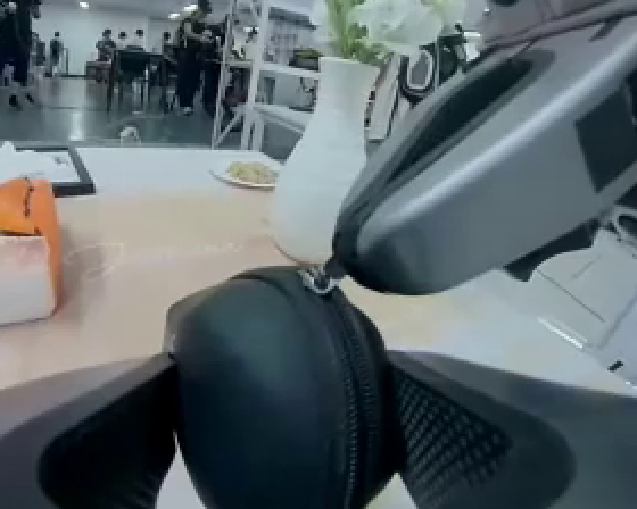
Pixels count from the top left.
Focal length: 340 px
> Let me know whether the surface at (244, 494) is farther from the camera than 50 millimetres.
Yes
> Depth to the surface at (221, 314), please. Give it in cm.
10.2 centimetres
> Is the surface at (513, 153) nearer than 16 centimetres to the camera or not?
Yes
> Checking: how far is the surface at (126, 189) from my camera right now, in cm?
41.6 centimetres
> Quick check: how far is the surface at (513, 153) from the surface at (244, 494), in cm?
11.4 centimetres
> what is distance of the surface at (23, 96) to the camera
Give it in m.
2.626 metres
